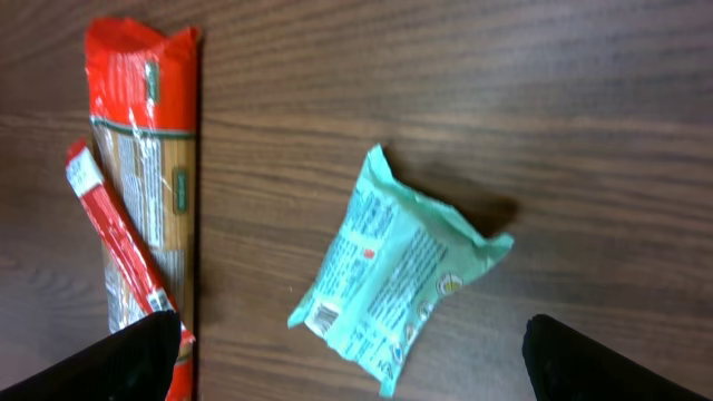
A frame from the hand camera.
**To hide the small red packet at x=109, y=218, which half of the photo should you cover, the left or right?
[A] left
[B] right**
A

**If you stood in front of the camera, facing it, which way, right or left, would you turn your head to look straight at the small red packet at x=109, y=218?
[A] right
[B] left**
A

